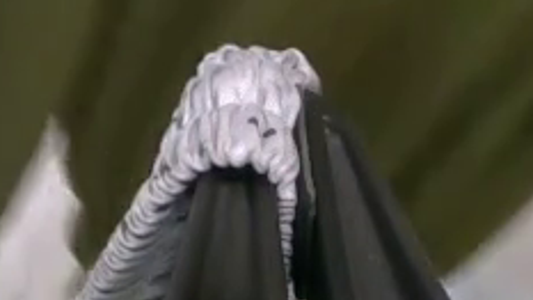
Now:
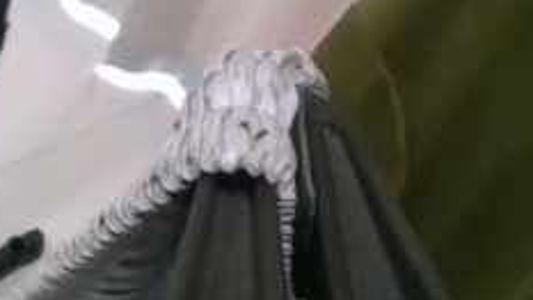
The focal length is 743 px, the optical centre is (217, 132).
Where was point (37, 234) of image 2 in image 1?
out of view
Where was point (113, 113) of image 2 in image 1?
out of view
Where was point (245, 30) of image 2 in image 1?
out of view
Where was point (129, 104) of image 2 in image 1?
out of view
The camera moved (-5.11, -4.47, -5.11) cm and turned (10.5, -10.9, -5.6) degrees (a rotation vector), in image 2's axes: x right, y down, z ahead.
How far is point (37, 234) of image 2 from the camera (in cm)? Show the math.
In image 1: out of view, so can't triangulate
Estimated depth ≈ 112.0 cm
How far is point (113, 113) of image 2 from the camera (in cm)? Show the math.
In image 1: out of view, so can't triangulate
Estimated depth ≈ 140.0 cm
